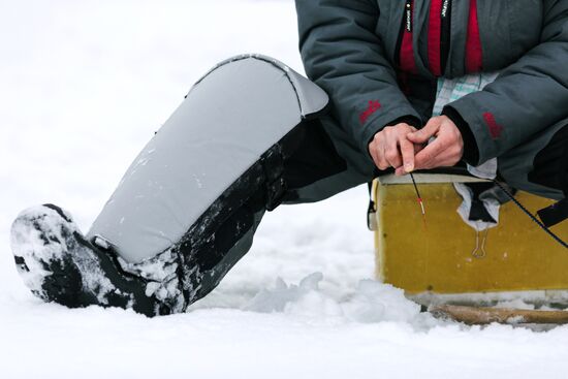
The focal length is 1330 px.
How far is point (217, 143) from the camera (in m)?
2.235
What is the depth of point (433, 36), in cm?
235.6
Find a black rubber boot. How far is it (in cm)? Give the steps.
Location: (88, 266)
Opposite edges: (11, 238), (185, 306)
Span in pixels = sqrt((185 - 11)**2 + (306 - 238)**2) = 187 px
True span ~ 28.6 cm
Depth = focal length * true span / span in pixels = 1330 * 28.6 / 187 = 203.4 cm
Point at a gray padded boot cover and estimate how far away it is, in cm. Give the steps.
Location: (202, 152)
Opposite edges: (109, 243), (289, 69)
Span in pixels = sqrt((289 - 109)**2 + (243 - 69)**2) = 250 px
True span ~ 42.0 cm
Depth = focal length * true span / span in pixels = 1330 * 42.0 / 250 = 223.4 cm
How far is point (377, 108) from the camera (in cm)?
232.3
